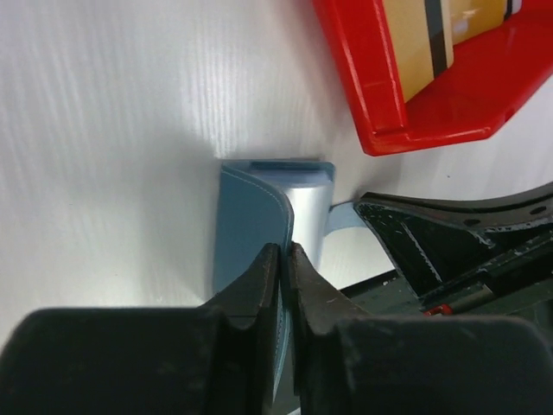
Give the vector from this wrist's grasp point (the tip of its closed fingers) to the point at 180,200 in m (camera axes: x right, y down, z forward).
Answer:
(-0.056, -0.023, 0.035)

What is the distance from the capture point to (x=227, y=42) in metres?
0.164

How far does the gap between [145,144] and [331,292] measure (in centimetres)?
12.0

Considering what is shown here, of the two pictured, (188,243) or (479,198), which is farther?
(479,198)

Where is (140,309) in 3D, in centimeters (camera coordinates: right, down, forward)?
(-1.4, 1.0, 3.5)

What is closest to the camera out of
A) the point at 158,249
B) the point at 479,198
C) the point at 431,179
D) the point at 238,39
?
the point at 238,39

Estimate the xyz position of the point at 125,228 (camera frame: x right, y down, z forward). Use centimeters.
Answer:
(-8.1, 1.1, 17.5)

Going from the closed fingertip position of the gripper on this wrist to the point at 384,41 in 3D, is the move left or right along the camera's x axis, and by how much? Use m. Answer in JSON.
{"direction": "right", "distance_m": 0.049}

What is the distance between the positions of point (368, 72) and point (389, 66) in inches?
0.41

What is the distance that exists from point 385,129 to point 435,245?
3.40 inches

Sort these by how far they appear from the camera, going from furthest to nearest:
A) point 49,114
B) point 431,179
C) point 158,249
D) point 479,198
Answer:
point 479,198 > point 431,179 > point 158,249 > point 49,114

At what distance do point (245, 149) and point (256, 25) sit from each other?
0.208ft

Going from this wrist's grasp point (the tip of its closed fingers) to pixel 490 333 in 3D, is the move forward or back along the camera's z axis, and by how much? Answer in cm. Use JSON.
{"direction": "back", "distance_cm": 11.7}

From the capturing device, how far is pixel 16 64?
0.415ft

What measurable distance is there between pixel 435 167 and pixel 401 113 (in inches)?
5.32

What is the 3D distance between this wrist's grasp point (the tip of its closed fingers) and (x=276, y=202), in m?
0.022

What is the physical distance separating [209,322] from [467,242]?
21.1 cm

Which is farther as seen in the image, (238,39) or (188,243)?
(188,243)

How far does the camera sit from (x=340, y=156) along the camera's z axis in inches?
9.24

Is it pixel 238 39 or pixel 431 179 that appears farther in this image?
pixel 431 179

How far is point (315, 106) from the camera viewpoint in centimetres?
20.7

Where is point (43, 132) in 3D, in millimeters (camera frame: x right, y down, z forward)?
(-99, -31, 139)

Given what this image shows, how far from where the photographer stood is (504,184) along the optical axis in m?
0.388

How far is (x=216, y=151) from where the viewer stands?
184mm

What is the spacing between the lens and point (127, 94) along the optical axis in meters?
0.150

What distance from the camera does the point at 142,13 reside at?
14.1cm

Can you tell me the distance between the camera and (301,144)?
0.213 metres
